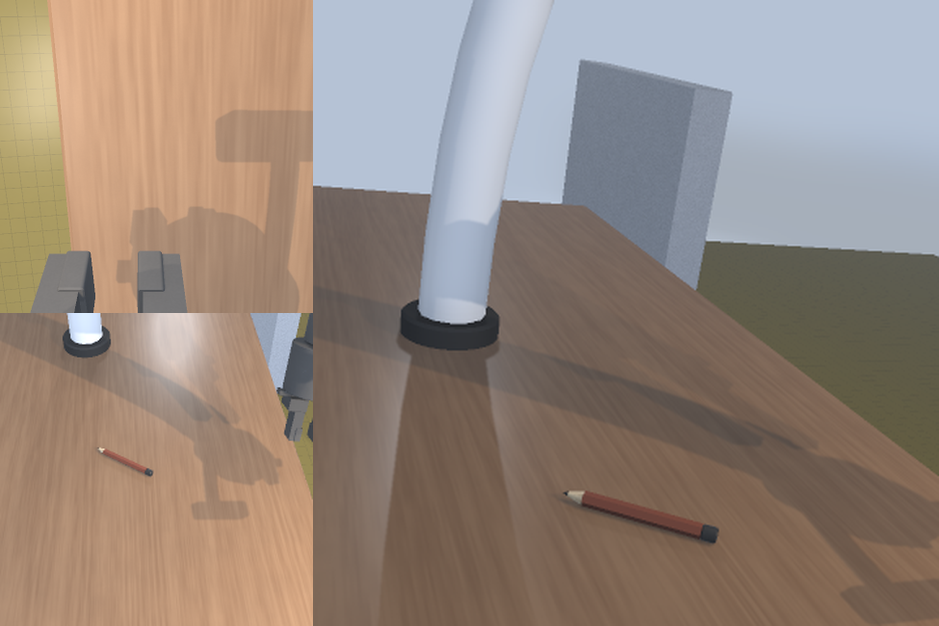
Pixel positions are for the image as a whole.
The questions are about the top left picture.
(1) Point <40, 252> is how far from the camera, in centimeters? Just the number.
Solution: 114.7
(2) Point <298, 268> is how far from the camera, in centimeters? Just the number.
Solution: 24.2
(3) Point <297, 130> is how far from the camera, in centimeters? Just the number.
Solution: 23.0
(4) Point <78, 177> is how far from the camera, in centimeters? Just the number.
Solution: 21.0
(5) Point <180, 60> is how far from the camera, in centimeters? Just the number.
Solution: 21.3
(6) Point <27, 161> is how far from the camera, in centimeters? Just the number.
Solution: 110.9
